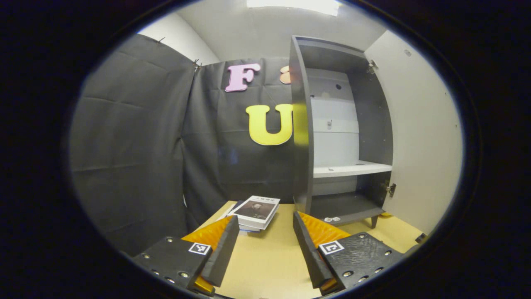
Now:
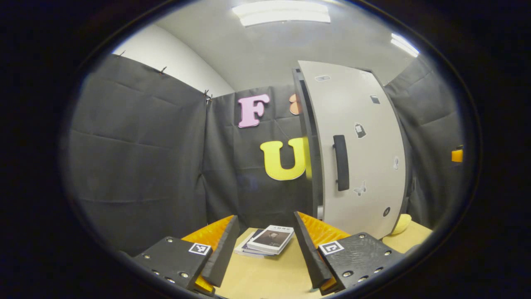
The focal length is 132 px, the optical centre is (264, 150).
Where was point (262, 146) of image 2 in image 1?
[248, 109]
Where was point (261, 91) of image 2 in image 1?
[253, 61]
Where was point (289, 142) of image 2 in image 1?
[277, 107]
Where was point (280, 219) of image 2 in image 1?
[262, 187]
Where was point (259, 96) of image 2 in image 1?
[250, 64]
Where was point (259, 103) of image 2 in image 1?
[250, 70]
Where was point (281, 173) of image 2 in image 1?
[265, 138]
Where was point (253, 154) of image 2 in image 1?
[237, 117]
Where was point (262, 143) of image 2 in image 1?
[248, 106]
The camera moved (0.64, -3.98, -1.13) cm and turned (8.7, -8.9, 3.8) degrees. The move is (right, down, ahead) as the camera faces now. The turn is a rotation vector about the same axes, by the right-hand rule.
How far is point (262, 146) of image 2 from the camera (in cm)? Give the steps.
Match in image 1: (248, 109)
Lens distortion: too large to triangulate
Depth by eye ≈ 26.2 cm
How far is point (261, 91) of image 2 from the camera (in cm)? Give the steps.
Match in image 1: (253, 61)
Lens distortion: too large to triangulate
Depth by eye ≈ 30.3 cm
